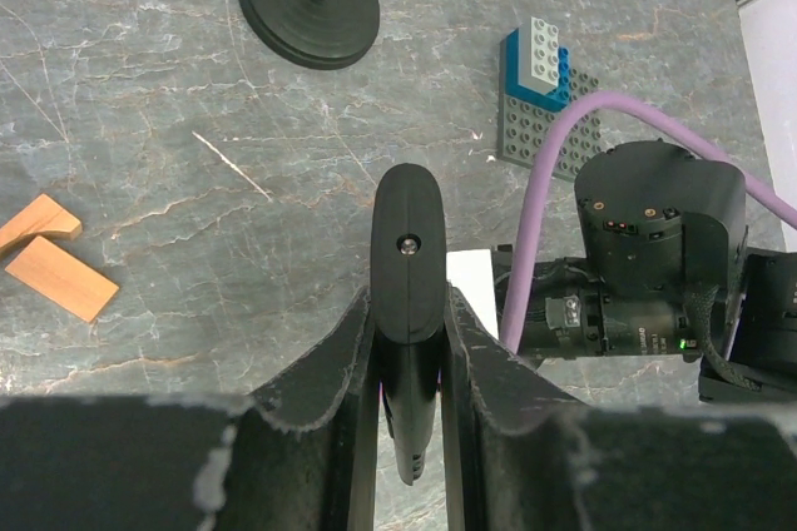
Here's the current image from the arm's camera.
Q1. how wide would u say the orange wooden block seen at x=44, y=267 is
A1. 2.4cm

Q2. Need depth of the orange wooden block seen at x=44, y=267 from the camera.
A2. 28.9cm

